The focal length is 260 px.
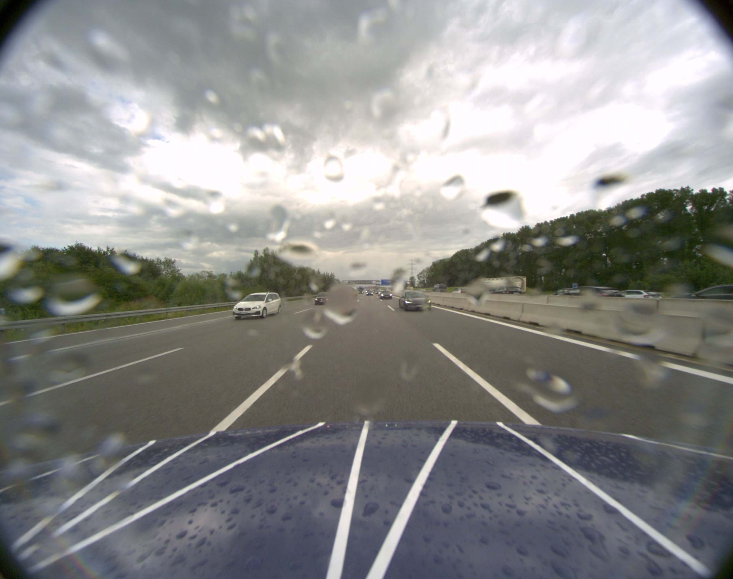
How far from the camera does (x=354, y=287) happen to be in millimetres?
74249

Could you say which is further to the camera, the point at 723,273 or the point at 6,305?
the point at 723,273

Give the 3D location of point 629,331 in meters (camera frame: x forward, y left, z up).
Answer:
(6.56, -6.66, -0.99)

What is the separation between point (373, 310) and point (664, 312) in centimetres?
1553

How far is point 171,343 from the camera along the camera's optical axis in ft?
30.3

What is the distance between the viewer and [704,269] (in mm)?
46293

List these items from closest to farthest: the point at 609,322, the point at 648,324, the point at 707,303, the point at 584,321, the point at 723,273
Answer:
the point at 648,324 → the point at 609,322 → the point at 584,321 → the point at 707,303 → the point at 723,273

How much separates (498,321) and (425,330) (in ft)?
15.5

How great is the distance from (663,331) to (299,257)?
196ft

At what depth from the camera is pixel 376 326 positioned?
38.9 ft

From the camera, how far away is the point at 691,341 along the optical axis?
5285 mm

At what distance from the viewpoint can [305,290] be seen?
64048 millimetres

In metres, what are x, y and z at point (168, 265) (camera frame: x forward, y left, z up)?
(77.19, 59.94, 7.93)

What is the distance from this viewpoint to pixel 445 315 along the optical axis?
15.7 m

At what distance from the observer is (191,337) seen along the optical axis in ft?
32.8

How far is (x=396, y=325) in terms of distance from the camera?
1188 centimetres

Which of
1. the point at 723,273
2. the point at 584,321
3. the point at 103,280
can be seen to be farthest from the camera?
the point at 723,273

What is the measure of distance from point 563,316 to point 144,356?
1309 cm

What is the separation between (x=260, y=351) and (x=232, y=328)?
6.08 metres

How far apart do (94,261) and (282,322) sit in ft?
171

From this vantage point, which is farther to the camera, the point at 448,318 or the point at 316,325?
the point at 448,318

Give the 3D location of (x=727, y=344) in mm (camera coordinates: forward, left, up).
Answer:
(4772, -6659, -964)
